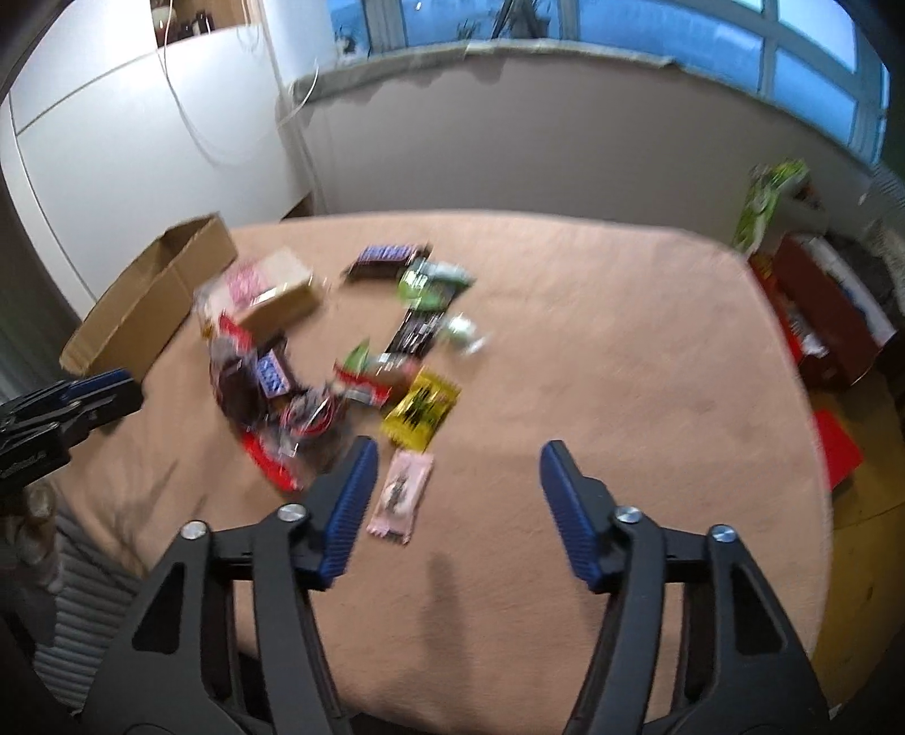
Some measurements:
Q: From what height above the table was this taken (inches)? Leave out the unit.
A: 7.0
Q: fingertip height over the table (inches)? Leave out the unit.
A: 2.1
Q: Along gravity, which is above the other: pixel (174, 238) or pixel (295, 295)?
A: pixel (174, 238)
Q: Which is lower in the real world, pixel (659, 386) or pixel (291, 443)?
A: pixel (659, 386)
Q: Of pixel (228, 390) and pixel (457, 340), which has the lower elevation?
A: pixel (457, 340)
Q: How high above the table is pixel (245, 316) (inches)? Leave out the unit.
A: 1.1
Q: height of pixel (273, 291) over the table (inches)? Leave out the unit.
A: 1.1
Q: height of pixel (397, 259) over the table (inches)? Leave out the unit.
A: 0.7
